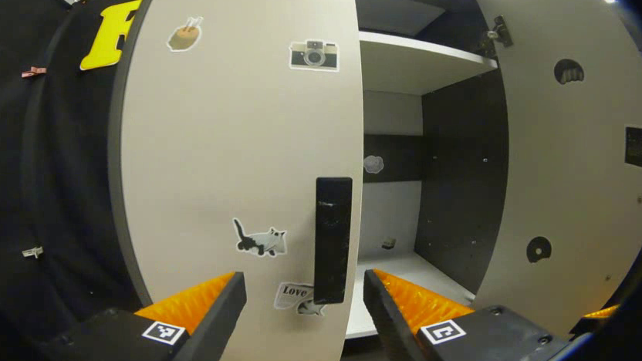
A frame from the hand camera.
### When you look at this picture and think about how far things are from the camera, which would you say is nearer, the point at (286, 127) or the point at (378, 48)? Use a full sentence.
Of the point at (286, 127) and the point at (378, 48), the camera is closer to the point at (286, 127).

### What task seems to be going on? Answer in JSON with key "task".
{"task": "opening or closing a cabinet door"}

### How much farther away does the point at (489, 276) sit than the point at (299, 45) (inches)? Use a full sentence.
Depth-wise, the point at (489, 276) exceeds the point at (299, 45) by 3.9 inches.

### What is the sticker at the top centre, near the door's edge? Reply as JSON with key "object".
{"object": "camera sticker"}

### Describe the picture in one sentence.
A gripper with orange fingers is in front of a pale cabinet decorated with stickers, with one door open to show shelves inside.

